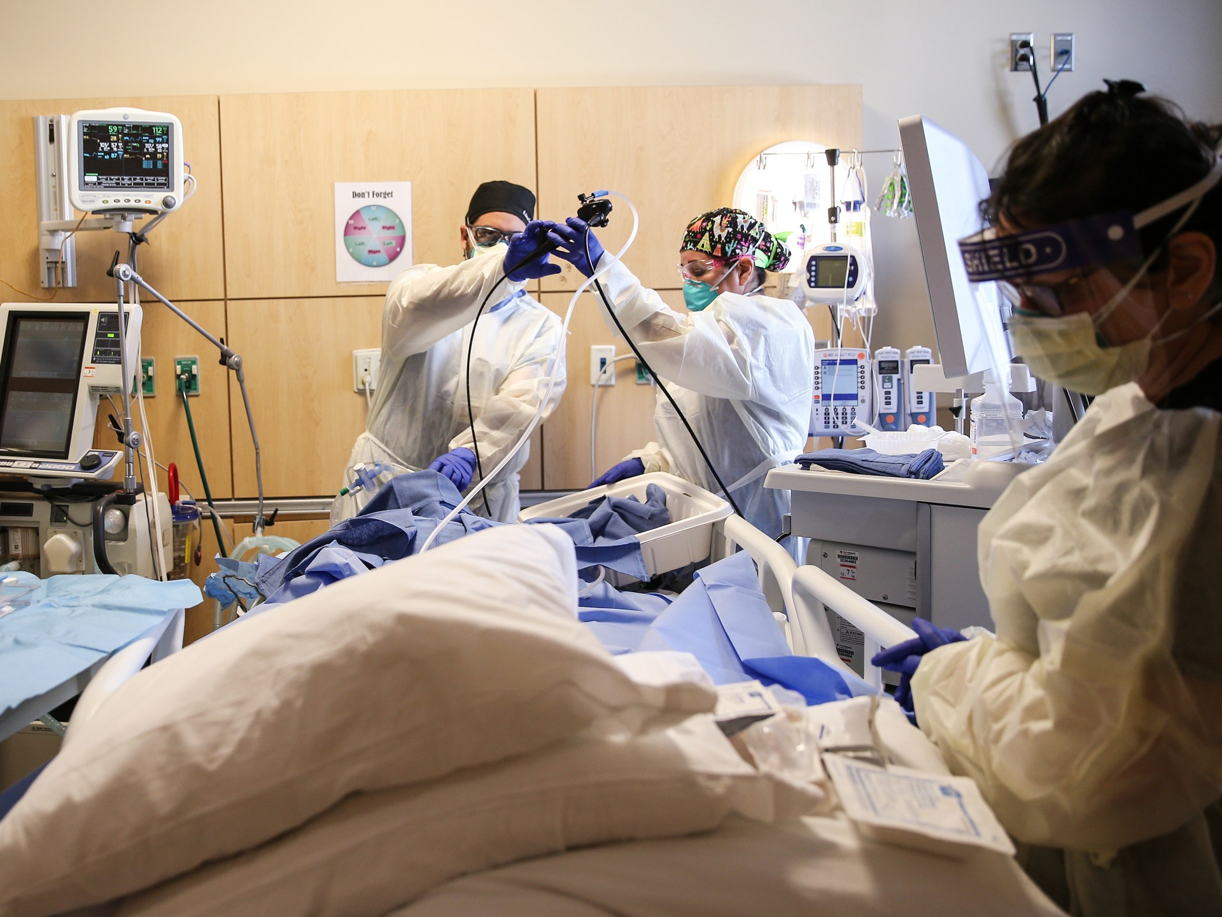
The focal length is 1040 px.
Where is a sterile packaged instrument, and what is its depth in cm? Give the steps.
Position in the image: (916, 808)
Endpoints: (826, 772), (1012, 840)
Size in the image = sqrt((1012 - 826)**2 + (840 - 772)**2) = 198 px
Real size ~ 15.8 cm
Distance = focal length * real size / size in the image = 1040 * 15.8 / 198 = 83.0 cm
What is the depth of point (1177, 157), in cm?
87.9
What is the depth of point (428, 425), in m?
2.609
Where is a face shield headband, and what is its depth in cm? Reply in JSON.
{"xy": [1075, 239], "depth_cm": 89.3}
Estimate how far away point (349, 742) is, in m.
0.843
